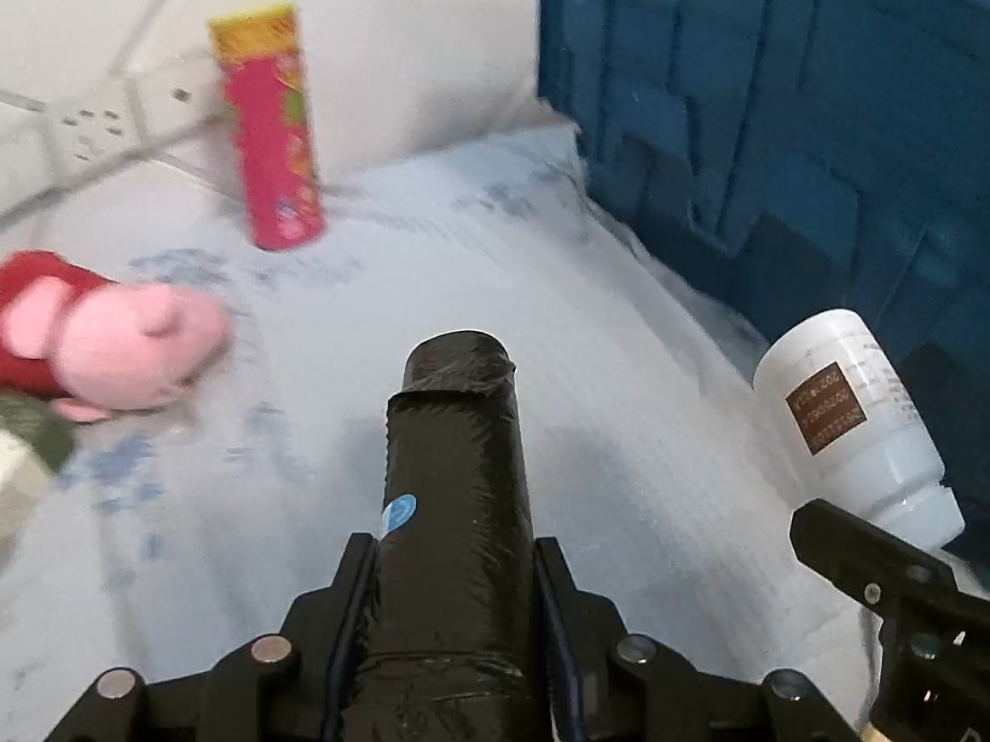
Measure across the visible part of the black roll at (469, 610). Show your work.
Actual size: about 3.3 cm
Edges: (364, 617), (539, 607)
Size in the image = sqrt((539 - 364)^2 + (617 - 607)^2) = 175 px
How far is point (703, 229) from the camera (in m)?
0.291
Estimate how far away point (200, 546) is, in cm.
24.4
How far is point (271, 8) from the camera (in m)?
0.271
